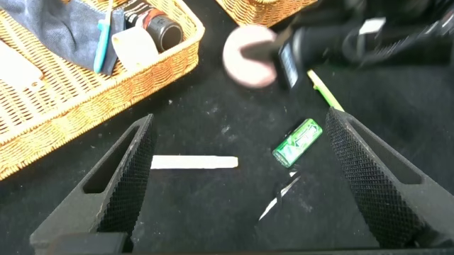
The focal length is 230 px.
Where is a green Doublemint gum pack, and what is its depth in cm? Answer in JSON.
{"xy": [298, 142], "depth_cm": 32.7}
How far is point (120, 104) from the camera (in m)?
0.30
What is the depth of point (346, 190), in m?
0.33
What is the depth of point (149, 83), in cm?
30.9
